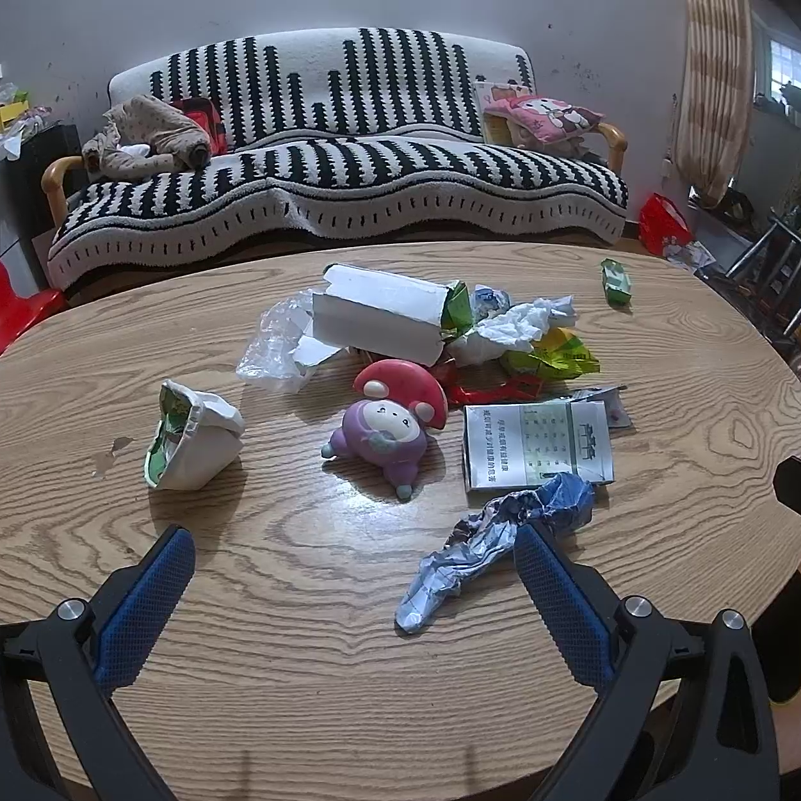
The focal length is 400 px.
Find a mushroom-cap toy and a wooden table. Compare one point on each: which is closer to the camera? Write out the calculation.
Mushroom-cap toy: pixel (386, 422), depth ≈ 22.9 cm
Wooden table: pixel (283, 576), depth ≈ 20.5 cm
Compare the depths: 20.5 < 22.9
Closer to the camera: wooden table
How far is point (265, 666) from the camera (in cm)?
17.0
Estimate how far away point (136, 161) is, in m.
0.790
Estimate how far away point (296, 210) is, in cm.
78.9
